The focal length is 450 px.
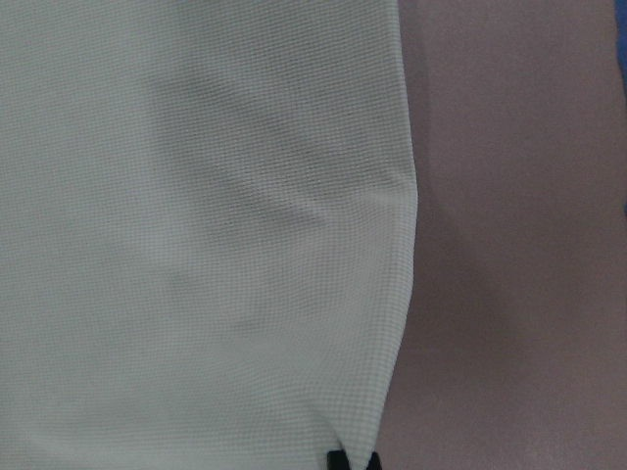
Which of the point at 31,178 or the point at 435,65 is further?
the point at 31,178

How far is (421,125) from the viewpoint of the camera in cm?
21.3

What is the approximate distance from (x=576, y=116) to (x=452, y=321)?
0.108 meters

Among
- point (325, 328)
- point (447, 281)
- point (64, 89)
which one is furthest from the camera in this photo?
point (64, 89)

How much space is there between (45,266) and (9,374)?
6.6 cm

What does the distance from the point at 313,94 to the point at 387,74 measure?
0.035m

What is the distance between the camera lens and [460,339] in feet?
0.701

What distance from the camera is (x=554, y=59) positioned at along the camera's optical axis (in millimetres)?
201

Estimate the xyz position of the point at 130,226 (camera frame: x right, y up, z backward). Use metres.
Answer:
(-0.095, 0.004, -0.234)

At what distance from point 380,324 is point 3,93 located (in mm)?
236

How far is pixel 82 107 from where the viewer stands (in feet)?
0.781

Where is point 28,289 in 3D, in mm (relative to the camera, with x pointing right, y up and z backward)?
(-157, -31, -248)

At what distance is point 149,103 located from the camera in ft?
0.756

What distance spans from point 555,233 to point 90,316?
9.27 inches

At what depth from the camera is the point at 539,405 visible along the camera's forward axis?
0.209 m

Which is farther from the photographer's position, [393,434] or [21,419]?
[21,419]

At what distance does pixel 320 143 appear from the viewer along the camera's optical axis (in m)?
0.216

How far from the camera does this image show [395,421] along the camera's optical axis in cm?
22.1

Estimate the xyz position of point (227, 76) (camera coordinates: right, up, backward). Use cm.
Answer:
(-4.3, 7.7, -22.3)

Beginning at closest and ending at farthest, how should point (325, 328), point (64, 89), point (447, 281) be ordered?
1. point (325, 328)
2. point (447, 281)
3. point (64, 89)

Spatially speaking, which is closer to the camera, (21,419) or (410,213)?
(410,213)

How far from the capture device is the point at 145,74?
0.230m

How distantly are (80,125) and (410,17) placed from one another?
17.6 centimetres
